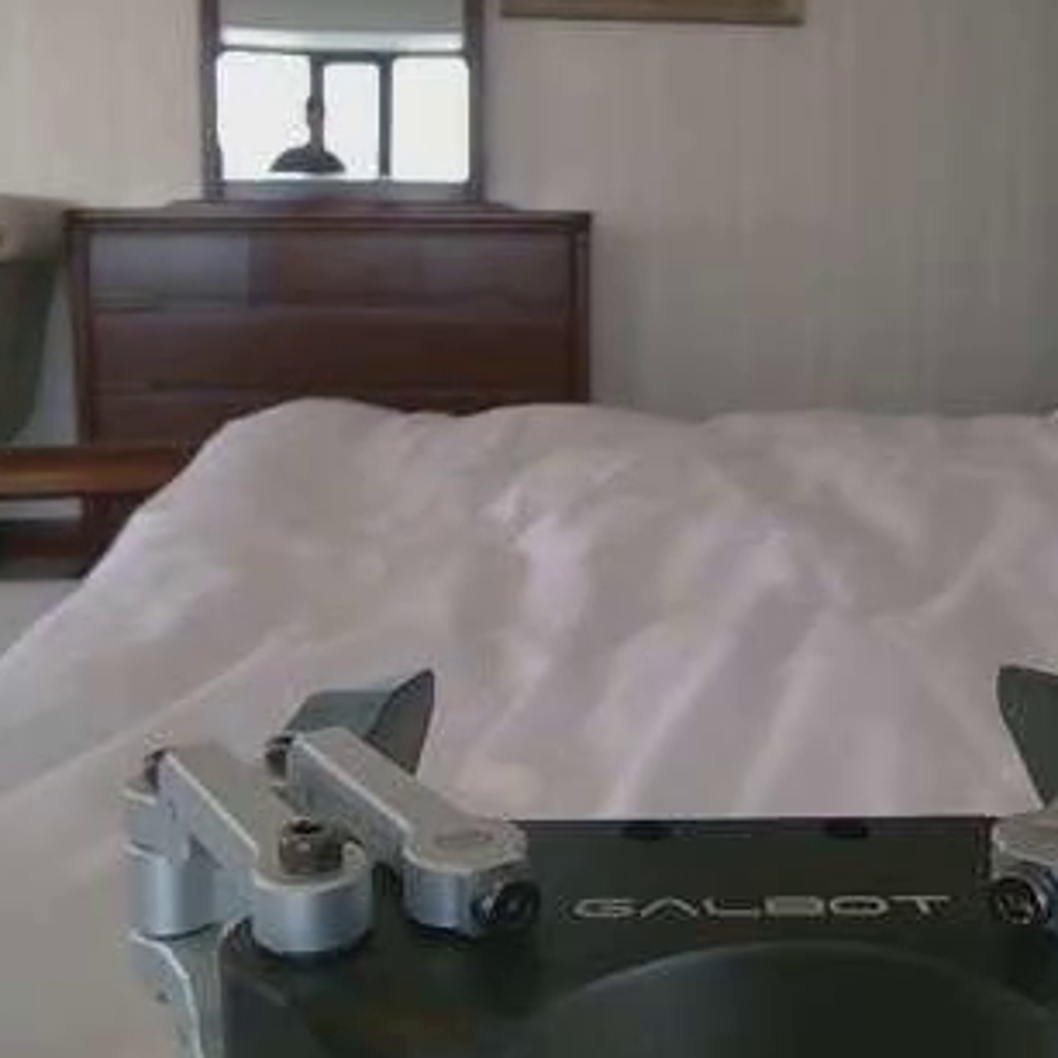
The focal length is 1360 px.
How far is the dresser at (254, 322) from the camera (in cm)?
302.5
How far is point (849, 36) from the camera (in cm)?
369.8
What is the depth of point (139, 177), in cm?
343.4
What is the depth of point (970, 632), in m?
0.76
